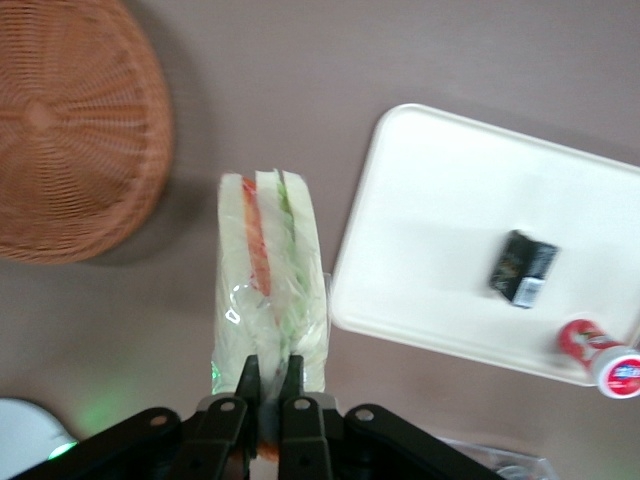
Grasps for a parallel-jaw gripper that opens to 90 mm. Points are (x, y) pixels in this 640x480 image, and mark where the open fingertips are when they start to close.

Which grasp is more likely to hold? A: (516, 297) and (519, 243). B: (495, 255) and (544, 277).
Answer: B

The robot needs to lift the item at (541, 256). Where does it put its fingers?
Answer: [[502, 301], [537, 230]]

